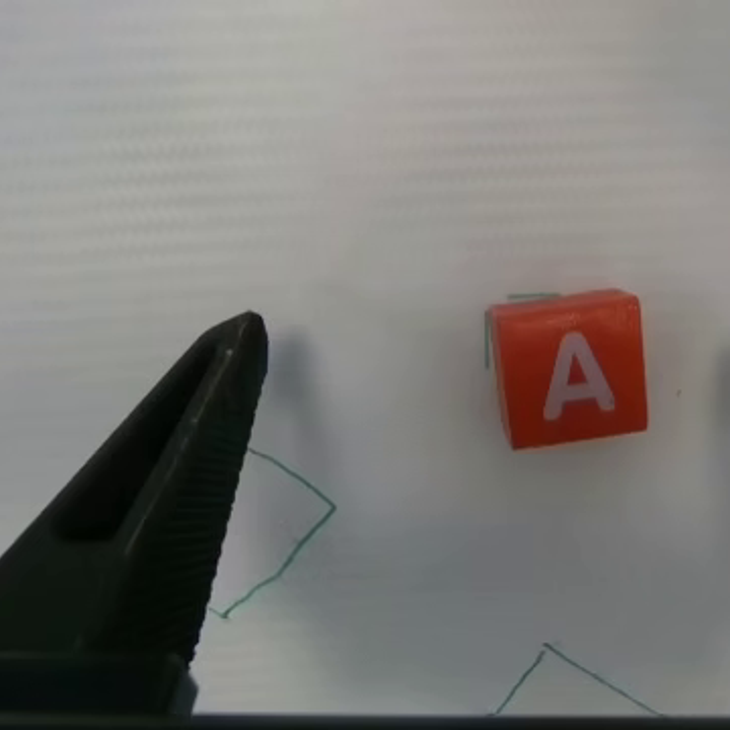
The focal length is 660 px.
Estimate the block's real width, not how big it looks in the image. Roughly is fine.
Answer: 3 cm
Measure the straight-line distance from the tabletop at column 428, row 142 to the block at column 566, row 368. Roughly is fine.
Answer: 6 cm
